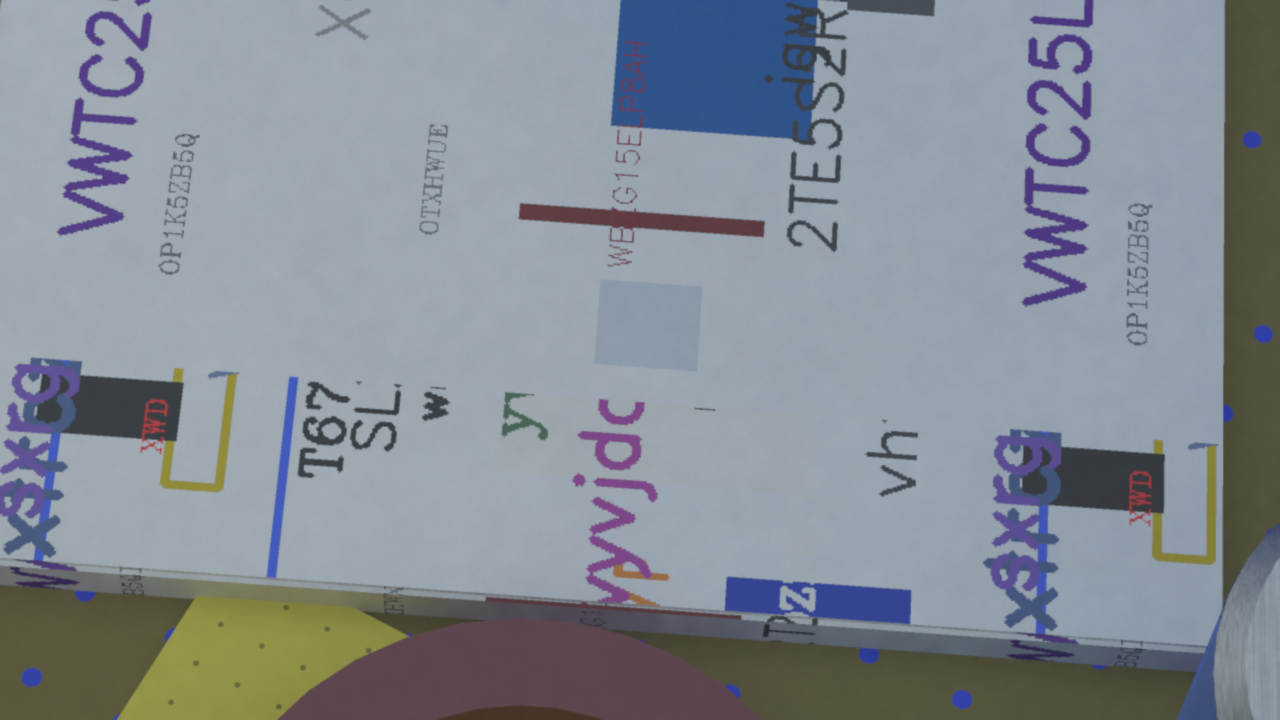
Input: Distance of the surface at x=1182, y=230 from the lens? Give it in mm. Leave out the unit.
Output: 750
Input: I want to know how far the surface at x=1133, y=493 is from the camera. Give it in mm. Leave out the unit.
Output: 727
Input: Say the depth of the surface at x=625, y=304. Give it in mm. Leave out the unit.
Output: 740
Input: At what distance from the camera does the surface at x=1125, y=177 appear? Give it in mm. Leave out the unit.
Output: 755
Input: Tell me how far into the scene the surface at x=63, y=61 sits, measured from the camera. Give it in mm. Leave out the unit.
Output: 758
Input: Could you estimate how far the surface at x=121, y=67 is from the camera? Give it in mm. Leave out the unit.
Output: 758
